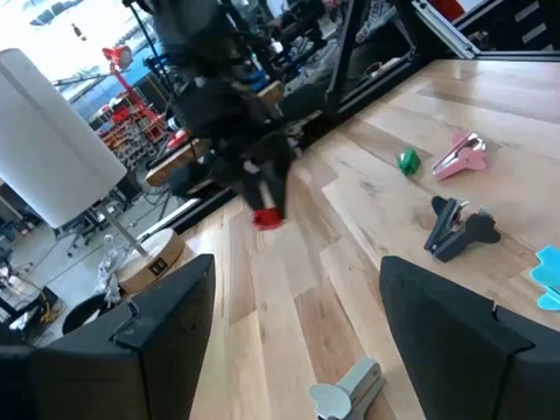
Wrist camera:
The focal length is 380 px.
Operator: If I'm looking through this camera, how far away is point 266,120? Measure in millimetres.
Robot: 400 millimetres
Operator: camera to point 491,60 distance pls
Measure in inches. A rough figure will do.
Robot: 23 inches
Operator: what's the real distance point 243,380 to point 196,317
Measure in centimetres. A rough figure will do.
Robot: 29 centimetres
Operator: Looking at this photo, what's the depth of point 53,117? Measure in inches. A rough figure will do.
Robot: 22 inches
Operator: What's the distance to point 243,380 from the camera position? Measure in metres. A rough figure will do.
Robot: 0.34 metres
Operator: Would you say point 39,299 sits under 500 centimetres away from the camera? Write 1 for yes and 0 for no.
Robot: 1
